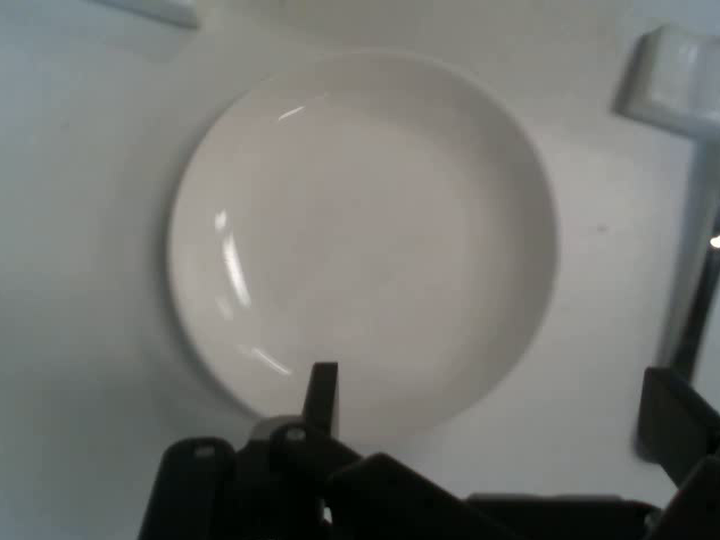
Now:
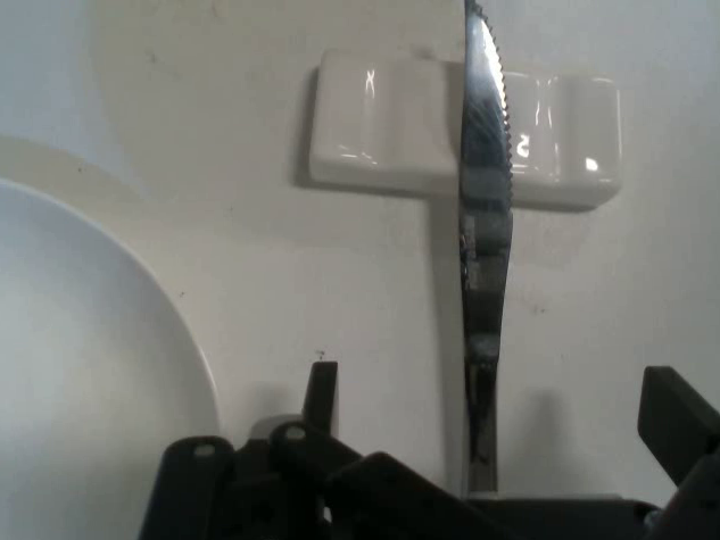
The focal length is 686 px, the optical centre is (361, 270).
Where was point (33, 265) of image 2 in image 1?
[446, 130]
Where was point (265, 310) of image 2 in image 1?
[575, 191]
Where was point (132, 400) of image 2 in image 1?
[487, 228]
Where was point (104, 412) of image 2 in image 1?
[469, 231]
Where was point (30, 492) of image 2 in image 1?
[416, 270]
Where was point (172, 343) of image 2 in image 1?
[529, 197]
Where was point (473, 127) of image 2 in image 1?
out of view
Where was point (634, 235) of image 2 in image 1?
out of view
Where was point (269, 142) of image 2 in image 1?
[601, 79]
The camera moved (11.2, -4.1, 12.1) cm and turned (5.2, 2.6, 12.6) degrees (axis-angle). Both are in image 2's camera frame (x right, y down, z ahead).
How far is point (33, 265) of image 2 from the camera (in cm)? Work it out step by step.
Same point in image 1: (446, 130)
Lens distortion: small
Without the rotation = (446, 130) rotated by (-5.2, -2.6, -12.6) degrees = (389, 182)
Shift in x = 389 - 33 = 356 px
Pixels from centre = 389 - 361 = 28 px
Depth = (focal length · move right - pixels from centre · move ahead) / shift = (686 · 11.2 - 28 · 12.1) / 356 = (7683.2 - 338.8) / 356 = 7344.4 / 356 = 20.6 cm
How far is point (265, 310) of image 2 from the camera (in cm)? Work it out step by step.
Same point in image 1: (575, 191)
Lens distortion: small
Without the rotation = (575, 191) rotated by (-5.2, -2.6, -12.6) degrees = (525, 213)
Shift in x = 525 - 265 = 260 px
Pixels from centre = 525 - 361 = 164 px
Depth = (focal length · move right - pixels from centre · move ahead) / shift = (686 · 11.2 - 164 · 12.1) / 260 = (7683.2 - 1984.4) / 260 = 5698.8 / 260 = 21.9 cm
